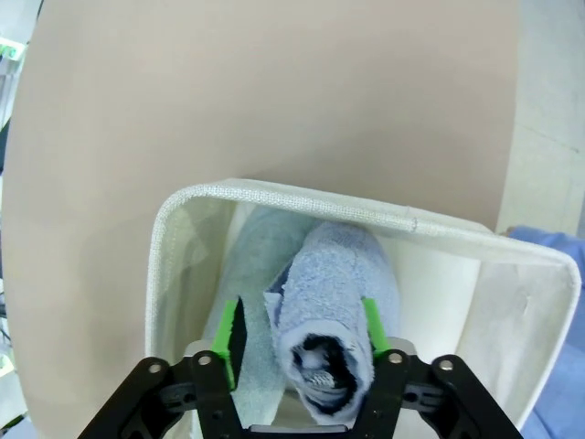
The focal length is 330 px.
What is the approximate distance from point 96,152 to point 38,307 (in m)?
0.230

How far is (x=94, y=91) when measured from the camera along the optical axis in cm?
29.8

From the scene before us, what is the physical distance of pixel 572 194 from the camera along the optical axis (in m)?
1.094

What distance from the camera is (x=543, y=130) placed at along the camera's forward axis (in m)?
1.064

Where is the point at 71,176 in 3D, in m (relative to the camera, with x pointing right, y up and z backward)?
(-0.249, 0.057, -0.312)

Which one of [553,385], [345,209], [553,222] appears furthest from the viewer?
[553,222]

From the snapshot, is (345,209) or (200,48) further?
(200,48)

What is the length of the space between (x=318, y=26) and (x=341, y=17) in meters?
0.025

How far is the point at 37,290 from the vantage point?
0.337m

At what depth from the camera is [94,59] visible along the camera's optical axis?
292mm

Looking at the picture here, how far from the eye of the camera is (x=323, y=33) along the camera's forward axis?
0.916ft

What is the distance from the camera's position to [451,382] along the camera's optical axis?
0.084 meters

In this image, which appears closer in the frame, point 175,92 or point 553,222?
point 175,92

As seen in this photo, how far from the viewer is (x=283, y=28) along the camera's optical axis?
0.921 ft

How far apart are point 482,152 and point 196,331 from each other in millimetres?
315

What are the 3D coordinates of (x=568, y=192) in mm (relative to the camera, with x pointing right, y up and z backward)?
(1209, 151, -1094)

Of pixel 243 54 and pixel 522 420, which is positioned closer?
pixel 522 420

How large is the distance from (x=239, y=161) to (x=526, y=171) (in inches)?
50.23

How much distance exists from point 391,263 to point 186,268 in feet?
0.605

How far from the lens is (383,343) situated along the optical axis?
0.106 metres

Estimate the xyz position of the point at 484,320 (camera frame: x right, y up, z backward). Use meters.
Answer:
(0.183, -0.089, -0.272)

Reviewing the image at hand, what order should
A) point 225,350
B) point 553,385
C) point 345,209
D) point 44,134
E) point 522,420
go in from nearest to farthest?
1. point 225,350
2. point 345,209
3. point 522,420
4. point 553,385
5. point 44,134

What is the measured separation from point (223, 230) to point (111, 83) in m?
0.205
